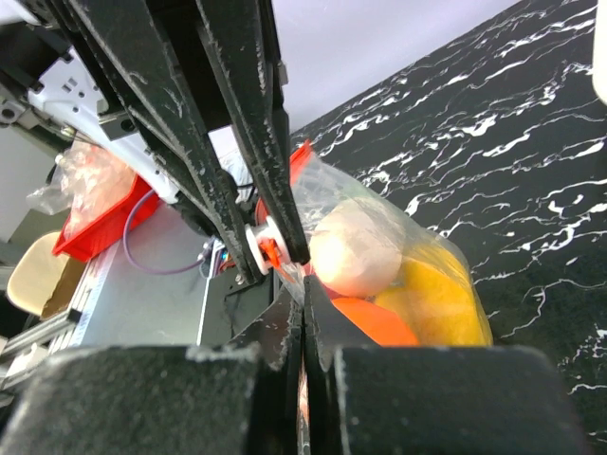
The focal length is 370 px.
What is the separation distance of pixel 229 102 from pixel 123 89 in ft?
0.16

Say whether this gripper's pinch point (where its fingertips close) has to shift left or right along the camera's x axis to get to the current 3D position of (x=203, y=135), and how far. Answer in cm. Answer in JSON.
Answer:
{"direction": "left", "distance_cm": 2.7}

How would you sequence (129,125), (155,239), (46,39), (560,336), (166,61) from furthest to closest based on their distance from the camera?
(155,239) → (46,39) → (560,336) → (129,125) → (166,61)

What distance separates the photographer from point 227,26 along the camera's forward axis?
0.10 meters

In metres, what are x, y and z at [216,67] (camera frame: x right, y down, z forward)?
(-0.026, -0.047, 0.105)

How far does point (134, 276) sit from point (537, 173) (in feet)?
2.35

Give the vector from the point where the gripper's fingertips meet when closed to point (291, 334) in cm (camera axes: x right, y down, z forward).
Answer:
(-0.2, 0.4, -6.4)

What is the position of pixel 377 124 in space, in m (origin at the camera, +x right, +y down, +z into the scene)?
(0.115, -0.174, 0.602)

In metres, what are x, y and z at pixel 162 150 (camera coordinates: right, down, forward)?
(-0.057, -0.032, 0.146)

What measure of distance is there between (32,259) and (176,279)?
0.99 meters

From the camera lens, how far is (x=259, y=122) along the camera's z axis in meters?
0.10

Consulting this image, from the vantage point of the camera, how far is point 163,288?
0.67 meters

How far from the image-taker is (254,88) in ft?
0.34

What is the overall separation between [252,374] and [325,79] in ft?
2.50

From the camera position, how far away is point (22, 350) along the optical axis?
0.83 metres

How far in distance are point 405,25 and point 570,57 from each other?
11.47 inches

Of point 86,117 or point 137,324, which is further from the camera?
point 137,324

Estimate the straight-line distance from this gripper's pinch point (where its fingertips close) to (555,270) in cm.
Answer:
28.9

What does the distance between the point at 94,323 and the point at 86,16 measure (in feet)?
2.56

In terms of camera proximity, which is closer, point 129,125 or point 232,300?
point 129,125

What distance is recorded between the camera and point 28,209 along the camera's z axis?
2191mm

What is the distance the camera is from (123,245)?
86.9 cm

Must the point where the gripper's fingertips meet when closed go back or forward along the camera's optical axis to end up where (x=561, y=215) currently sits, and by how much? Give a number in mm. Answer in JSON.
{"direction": "forward", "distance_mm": 206}

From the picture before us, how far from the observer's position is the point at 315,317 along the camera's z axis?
96mm

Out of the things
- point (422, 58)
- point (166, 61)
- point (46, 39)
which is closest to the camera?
point (166, 61)

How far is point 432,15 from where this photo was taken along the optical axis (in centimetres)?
64.5

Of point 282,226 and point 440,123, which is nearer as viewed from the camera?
point 282,226
